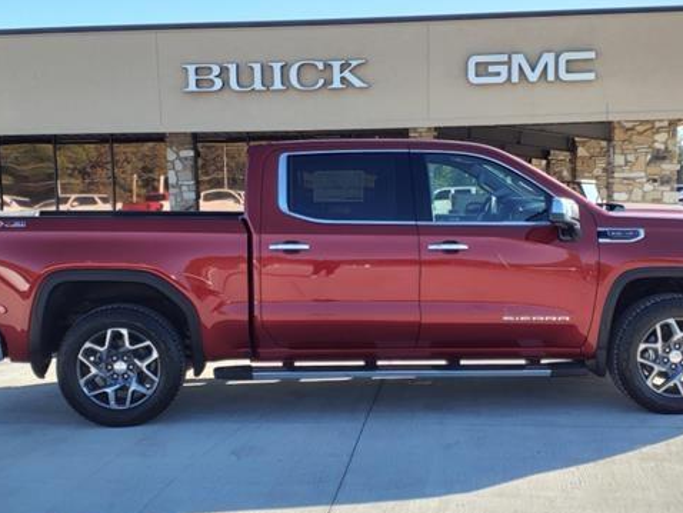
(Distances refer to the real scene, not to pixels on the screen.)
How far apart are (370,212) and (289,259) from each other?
2.15 feet

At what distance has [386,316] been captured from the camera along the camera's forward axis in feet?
18.3

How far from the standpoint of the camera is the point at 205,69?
18.2 metres

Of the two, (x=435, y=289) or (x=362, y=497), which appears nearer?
(x=362, y=497)

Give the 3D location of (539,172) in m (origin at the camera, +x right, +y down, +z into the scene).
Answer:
(1.39, -0.59, 5.72)

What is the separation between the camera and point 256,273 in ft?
18.2

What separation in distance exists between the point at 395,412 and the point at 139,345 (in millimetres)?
1868

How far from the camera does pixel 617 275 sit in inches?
216

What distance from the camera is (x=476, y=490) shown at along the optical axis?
14.2 feet

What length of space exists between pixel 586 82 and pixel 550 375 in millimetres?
13203

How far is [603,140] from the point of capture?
19.2 metres

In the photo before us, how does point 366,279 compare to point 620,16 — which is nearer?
point 366,279

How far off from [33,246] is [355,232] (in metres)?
2.19

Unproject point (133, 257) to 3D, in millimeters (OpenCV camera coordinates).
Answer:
(-1410, 11, 5552)

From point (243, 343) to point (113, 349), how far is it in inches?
35.5

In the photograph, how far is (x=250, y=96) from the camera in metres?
18.3

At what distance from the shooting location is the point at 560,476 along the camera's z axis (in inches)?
177

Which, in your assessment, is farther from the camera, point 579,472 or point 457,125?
point 457,125

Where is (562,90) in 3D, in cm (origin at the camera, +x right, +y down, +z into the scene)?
(474, -355, 1755)

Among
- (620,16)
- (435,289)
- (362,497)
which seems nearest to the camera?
(362,497)

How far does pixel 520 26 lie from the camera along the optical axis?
17.5 m

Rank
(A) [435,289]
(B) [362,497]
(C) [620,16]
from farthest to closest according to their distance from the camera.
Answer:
(C) [620,16], (A) [435,289], (B) [362,497]

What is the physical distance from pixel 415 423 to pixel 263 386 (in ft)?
5.67
